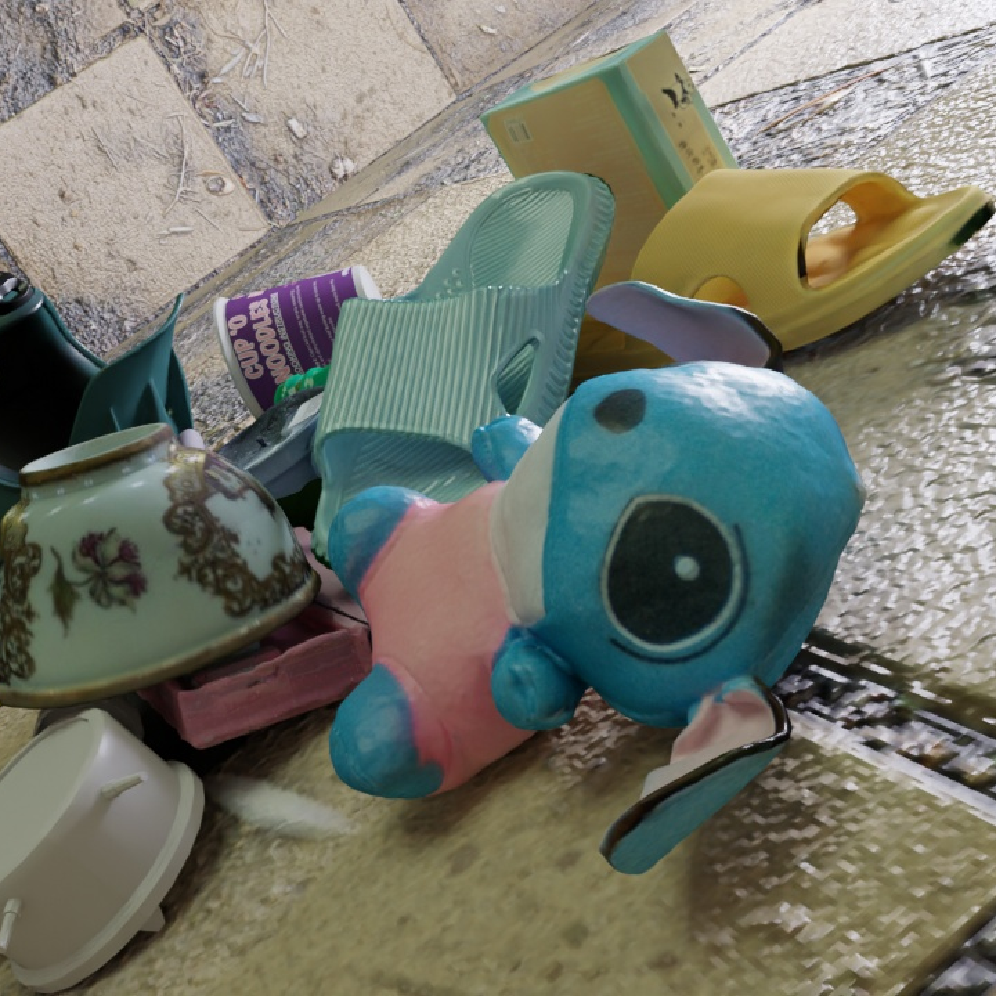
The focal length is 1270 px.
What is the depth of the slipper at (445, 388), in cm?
62.3
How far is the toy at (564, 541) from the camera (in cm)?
41.1
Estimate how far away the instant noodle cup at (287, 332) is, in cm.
105.7
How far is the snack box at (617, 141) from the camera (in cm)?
76.5
